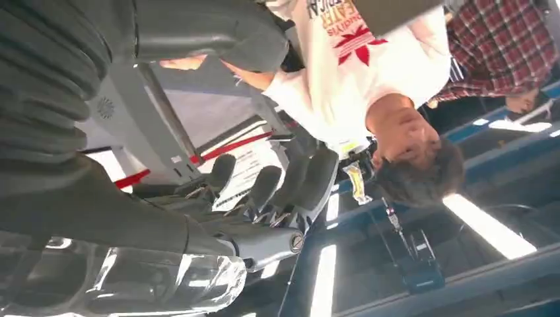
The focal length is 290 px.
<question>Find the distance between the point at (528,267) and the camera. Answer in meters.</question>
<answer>2.14 m</answer>
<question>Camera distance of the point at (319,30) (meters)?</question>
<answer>0.80 m</answer>
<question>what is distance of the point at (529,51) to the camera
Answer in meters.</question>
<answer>1.86 m</answer>
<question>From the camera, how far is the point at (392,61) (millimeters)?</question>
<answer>786 mm</answer>
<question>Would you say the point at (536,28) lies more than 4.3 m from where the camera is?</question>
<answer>no</answer>
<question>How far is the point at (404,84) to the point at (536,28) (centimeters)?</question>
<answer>178 cm</answer>
